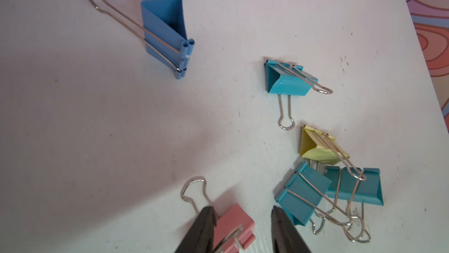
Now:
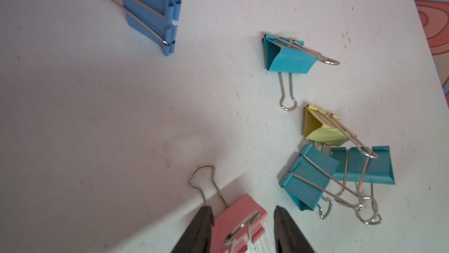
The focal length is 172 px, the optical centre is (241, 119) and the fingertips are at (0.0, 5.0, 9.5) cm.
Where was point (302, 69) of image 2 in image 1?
[300, 92]
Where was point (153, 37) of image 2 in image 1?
[167, 64]
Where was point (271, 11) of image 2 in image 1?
[274, 37]
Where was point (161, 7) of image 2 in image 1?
[177, 45]
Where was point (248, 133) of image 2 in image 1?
[247, 150]
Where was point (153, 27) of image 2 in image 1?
[169, 57]
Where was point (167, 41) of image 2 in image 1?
[180, 69]
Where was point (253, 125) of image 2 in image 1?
[252, 143]
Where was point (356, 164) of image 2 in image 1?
[348, 183]
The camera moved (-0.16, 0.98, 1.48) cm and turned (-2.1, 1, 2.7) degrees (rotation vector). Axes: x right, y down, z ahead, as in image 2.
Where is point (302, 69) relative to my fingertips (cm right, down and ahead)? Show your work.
In image 1: (300, 92)
Lens distortion: small, but non-square pixels can throw off triangulation
Estimated depth ≈ 17.8 cm
Right of the camera ≈ 6.3 cm
Down from the camera ≈ -4.8 cm
From the fingertips = (right, down, depth) - fingertips = (6.3, -4.8, 17.8) - (0.0, 5.0, 9.5) = (6.3, -9.8, 8.3) cm
Would the fingertips close on that exact spot? no
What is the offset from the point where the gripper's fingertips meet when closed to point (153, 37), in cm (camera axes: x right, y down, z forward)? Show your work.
In image 1: (167, 64)
Lens distortion: small
Without the rotation = (167, 64) rotated by (2.1, -1, -2.7) degrees = (160, 60)
Parallax in y = 60 - 37 = 23 px
Pixels from centre = 60 - 119 = -59 px
Depth = (focal length · move down - pixels from centre · move ahead) / parallax = (172 · 0.98 - (-59) · 1.48) / 23 = (168.56 - (-87.32)) / 23 = 255.88 / 23 = 11.1 cm
Right of the camera ≈ -5.7 cm
Down from the camera ≈ -5.0 cm
From the fingertips = (right, down, depth) - fingertips = (-5.7, -5.0, 11.1) - (0.0, 5.0, 9.5) = (-5.7, -10.0, 1.6) cm
Would the fingertips close on that exact spot? no
